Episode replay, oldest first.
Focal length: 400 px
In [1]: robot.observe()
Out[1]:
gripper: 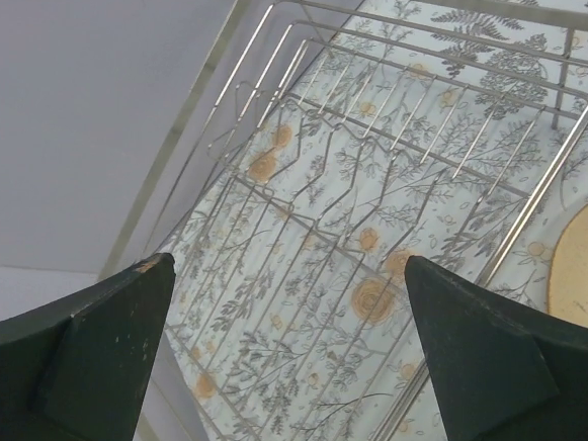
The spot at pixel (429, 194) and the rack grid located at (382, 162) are 0.06 m apart.
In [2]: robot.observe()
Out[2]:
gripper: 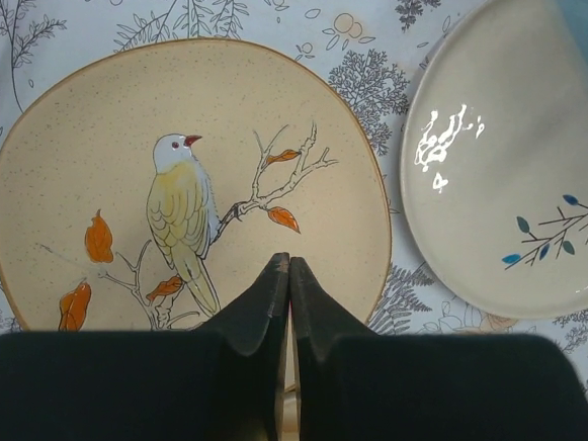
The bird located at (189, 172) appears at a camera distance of 0.22 m.
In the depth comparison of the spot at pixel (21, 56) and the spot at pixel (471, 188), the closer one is the spot at pixel (21, 56).
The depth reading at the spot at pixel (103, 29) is 0.20 m.
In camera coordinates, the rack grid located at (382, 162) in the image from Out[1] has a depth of 0.38 m.
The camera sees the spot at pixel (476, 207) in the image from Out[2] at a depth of 0.25 m.
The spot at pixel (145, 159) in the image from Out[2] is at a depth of 0.21 m.
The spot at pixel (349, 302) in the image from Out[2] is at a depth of 0.23 m.
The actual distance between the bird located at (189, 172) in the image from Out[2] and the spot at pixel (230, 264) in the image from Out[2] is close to 0.06 m.
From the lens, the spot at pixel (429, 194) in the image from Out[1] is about 0.34 m away.
